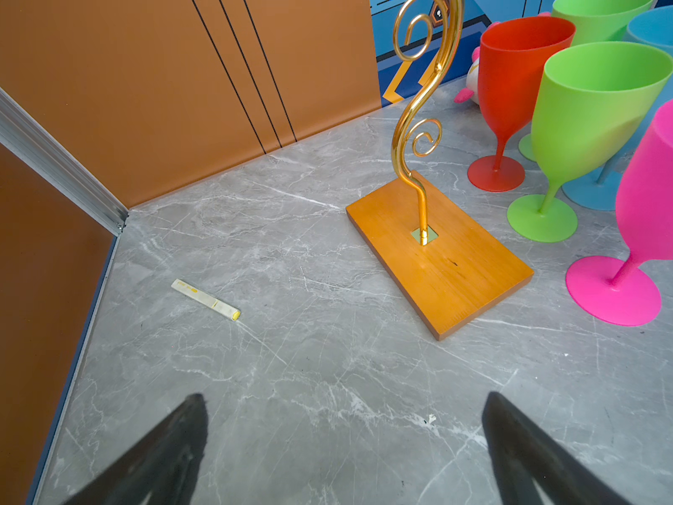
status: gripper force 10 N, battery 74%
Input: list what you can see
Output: Red, green, blue and pink goblets, a gold curled stand on a wooden base, a small white and yellow strip, brown panels, and two dark gripper fingers.
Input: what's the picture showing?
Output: A gripper's view of a grey marbled surface with a gold scrolled stand on a wooden base, a small pale stick-like item, and several colourful goblets off to the right.
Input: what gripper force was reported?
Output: The reported gripper force is 10 N.
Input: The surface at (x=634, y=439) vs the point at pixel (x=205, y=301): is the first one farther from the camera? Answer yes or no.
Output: No.
